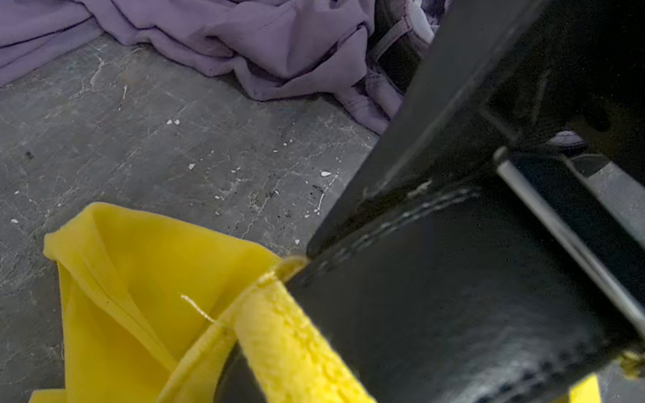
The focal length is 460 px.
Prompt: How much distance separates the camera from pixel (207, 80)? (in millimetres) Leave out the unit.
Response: 461

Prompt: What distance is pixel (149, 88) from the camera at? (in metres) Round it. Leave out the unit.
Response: 0.43

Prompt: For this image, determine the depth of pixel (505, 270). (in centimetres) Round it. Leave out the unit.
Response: 8

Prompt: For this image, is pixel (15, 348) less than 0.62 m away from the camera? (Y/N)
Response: Y

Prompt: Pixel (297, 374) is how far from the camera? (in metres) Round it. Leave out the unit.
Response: 0.07

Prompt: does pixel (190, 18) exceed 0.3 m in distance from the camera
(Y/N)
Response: Y

